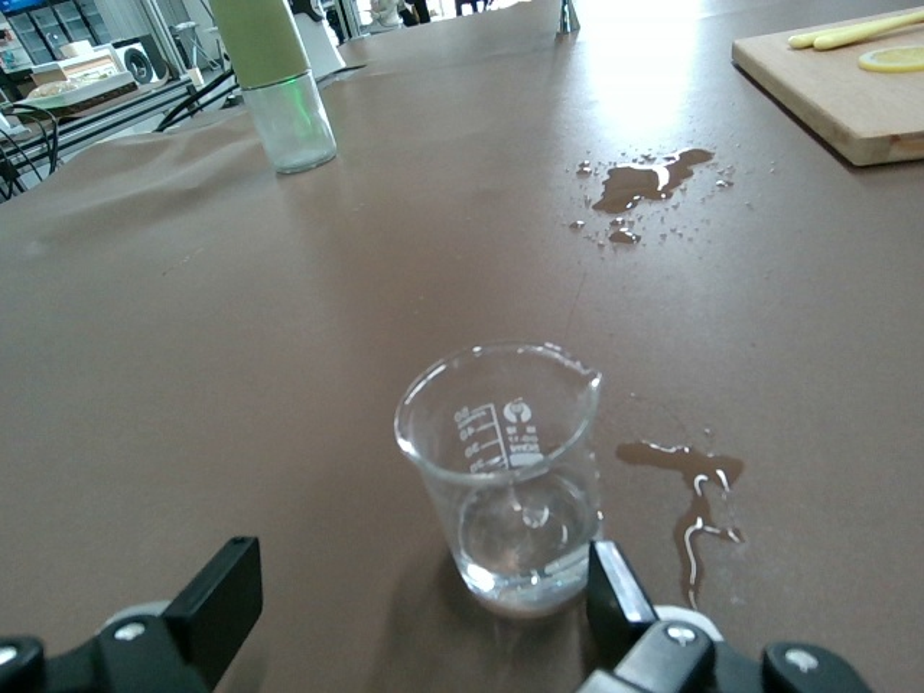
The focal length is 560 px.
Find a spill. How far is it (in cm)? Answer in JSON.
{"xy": [700, 468], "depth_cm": 17.8}
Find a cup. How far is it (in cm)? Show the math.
Position in the image: (495, 419)
Endpoints: (423, 480), (596, 480)
Apparent size = 596 - 423 = 173 px
Actual size ~ 5.5 cm
Depth = focal length * actual size / apparent size = 560 * 5.5 / 173 = 17.8 cm
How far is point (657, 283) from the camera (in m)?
0.27
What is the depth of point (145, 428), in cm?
25.8
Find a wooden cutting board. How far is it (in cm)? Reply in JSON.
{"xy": [868, 114], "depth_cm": 33.9}
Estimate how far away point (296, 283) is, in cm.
35.3
